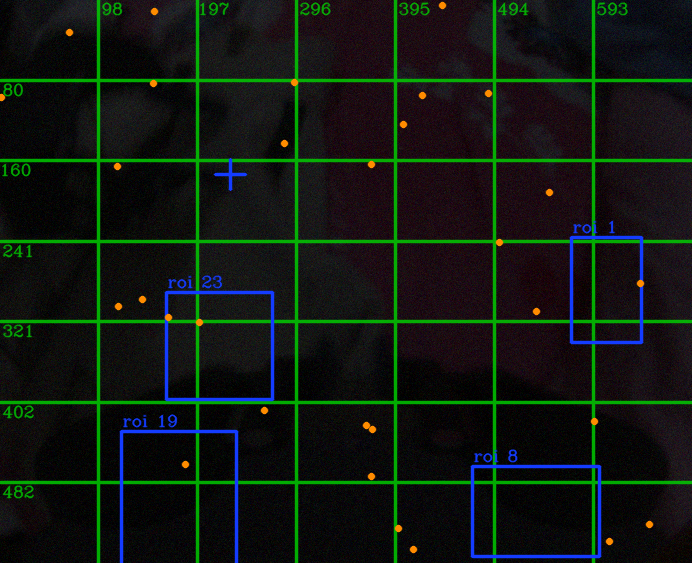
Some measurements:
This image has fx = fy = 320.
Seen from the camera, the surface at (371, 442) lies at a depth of 2 in.
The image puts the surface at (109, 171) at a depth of 4 in.
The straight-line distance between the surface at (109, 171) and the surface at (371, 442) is 6 in.
